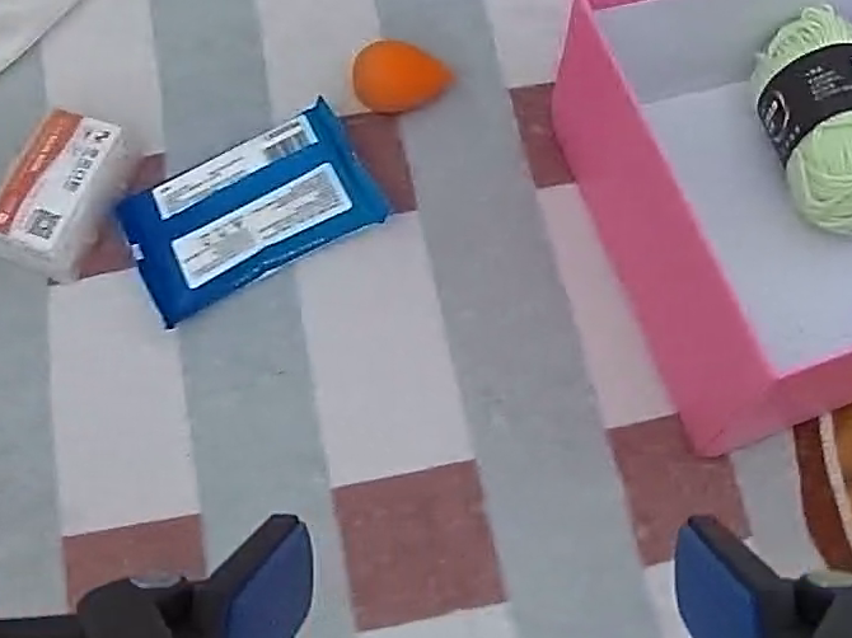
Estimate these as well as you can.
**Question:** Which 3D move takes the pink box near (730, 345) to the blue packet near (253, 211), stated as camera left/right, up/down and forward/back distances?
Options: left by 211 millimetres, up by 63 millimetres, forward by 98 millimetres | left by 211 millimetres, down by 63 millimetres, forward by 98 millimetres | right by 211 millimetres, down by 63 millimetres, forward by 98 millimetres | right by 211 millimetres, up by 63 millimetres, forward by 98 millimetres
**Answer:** left by 211 millimetres, up by 63 millimetres, forward by 98 millimetres

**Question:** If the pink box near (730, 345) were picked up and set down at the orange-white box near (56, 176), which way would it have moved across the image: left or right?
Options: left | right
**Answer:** left

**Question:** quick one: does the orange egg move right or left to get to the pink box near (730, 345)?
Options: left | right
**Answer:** right

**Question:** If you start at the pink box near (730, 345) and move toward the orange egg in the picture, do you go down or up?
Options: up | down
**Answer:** up

